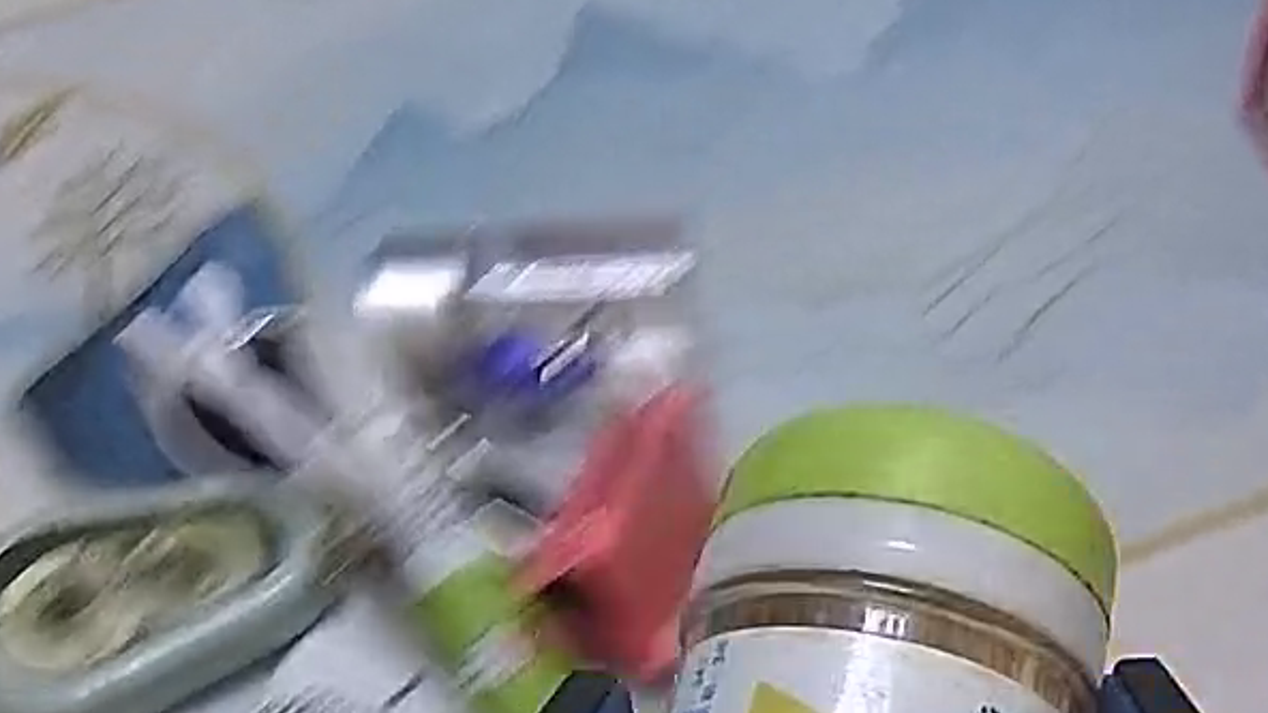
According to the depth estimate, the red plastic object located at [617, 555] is 11.4 inches from the camera.
